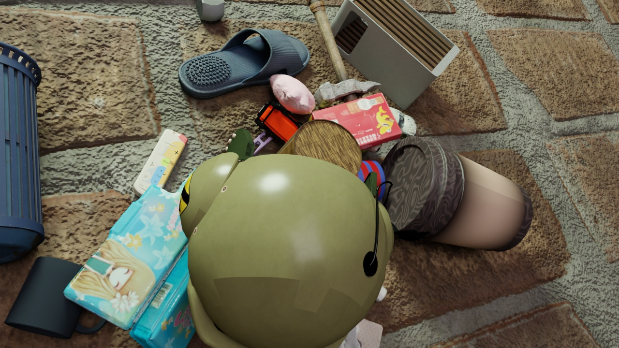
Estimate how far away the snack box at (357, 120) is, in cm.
76.2
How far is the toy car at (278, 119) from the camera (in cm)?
75.9
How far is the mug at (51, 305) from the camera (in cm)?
53.4
